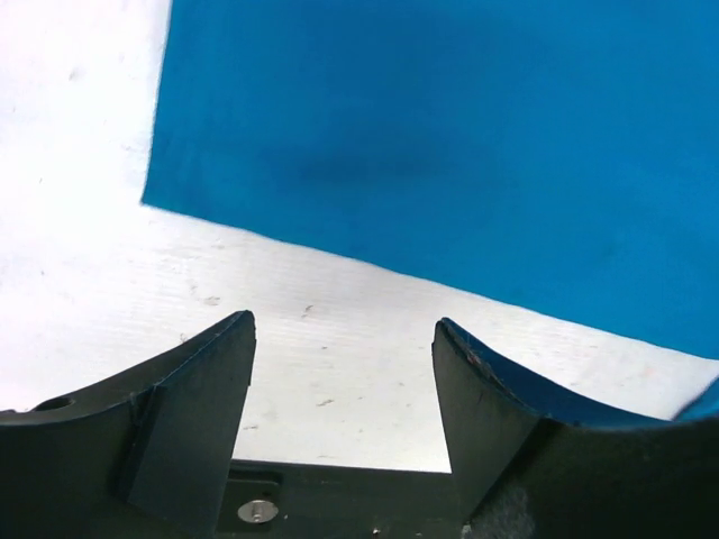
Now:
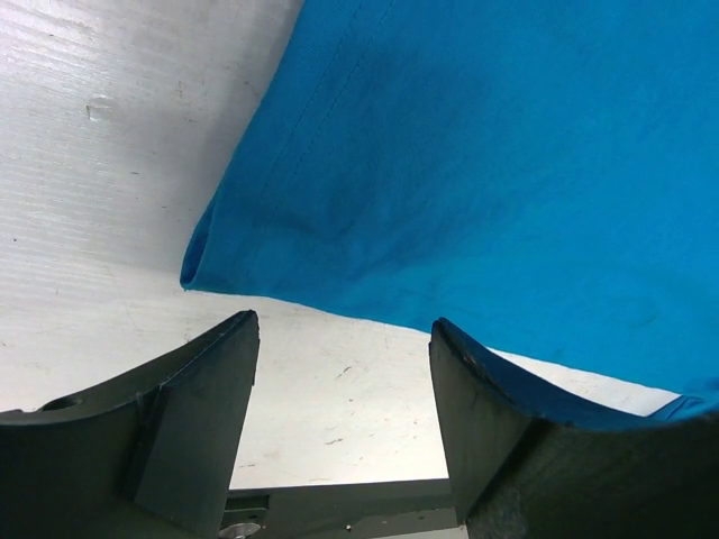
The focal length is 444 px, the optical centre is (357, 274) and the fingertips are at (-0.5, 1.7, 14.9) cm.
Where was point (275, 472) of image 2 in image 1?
[278, 436]
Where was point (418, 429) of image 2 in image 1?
[406, 393]
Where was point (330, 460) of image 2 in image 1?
[329, 428]
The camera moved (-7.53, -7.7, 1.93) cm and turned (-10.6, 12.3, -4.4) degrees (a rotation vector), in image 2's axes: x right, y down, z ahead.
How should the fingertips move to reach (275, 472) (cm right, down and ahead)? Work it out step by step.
Match in image 1: (278, 436)
Lens distortion: small
Without the rotation = (278, 436) rotated by (10.6, -12.3, 4.4) degrees = (171, 345)
Shift in y = 345 − 472 = -127 px
Pixels from centre = 345 − 274 = 71 px
Depth = (focal length × move down − pixels from centre × move ahead) / shift = (444 × (-7.7) − 71 × 1.93) / (-127) = (-3418.8 − 137.03) / (-127) = -3555.83 / (-127) = 28.0 cm
Right of the camera = (x − centre x) × depth / focal length = (275 − 357) × 28.0 / 444 = -5.2 cm
Down from the camera = (y − centre y) × depth / focal length = (472 − 274) × 28.0 / 444 = 12.5 cm
Offset = (right, down, depth) − fingertips = (-5.2, 12.5, 28.0) − (-0.5, 1.7, 14.9) = (-4.7, 10.8, 13.1) cm
Between the fingers? no
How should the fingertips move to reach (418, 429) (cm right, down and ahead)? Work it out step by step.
Match in image 1: (406, 393)
Lens distortion: small
Without the rotation = (406, 393) rotated by (10.6, -12.3, 4.4) degrees = (304, 308)
Shift in y = 308 − 429 = -121 px
Pixels from centre = 308 − 274 = 34 px
Depth = (focal length × move down − pixels from centre × move ahead) / shift = (444 × (-7.7) − 34 × 1.93) / (-121) = (-3418.8 − 65.62) / (-121) = -3484.42 / (-121) = 28.8 cm
Right of the camera = (x − centre x) × depth / focal length = (418 − 357) × 28.8 / 444 = 4.0 cm
Down from the camera = (y − centre y) × depth / focal length = (429 − 274) × 28.8 / 444 = 10.1 cm
Offset = (right, down, depth) − fingertips = (4.0, 10.1, 28.8) − (-0.5, 1.7, 14.9) = (4.5, 8.4, 13.9) cm
Between the fingers? no
